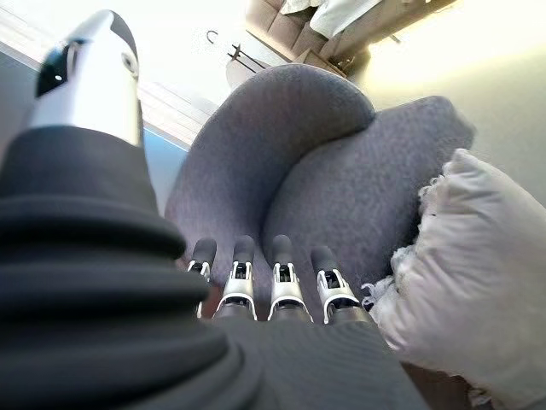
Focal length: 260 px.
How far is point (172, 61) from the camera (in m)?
1.816
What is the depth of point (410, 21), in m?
1.312
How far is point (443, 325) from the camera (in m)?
0.439
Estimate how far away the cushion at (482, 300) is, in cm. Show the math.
Actual span ~ 32.9 cm
Edges: (455, 373), (524, 190)
Span in pixels = sqrt((524 - 455)**2 + (373 - 190)**2) = 196 px
Distance = focal length * actual span / span in pixels = 260 * 32.9 / 196 = 43.6 cm
